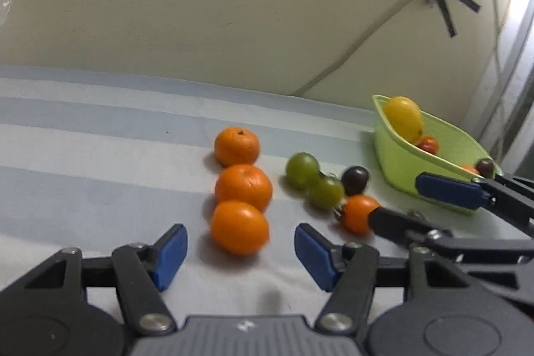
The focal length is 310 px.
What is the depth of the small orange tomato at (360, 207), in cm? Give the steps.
Real size ≈ 3.0 cm
Edges: (351, 233), (365, 194)
Size in pixels = √((365 − 351)² + (233 − 194)²) = 41 px
Distance from the camera = focal length × real size / size in pixels = 310 × 3.0 / 41 = 22.7 cm
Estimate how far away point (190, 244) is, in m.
0.18
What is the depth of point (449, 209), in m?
0.28
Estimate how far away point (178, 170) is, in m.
0.23
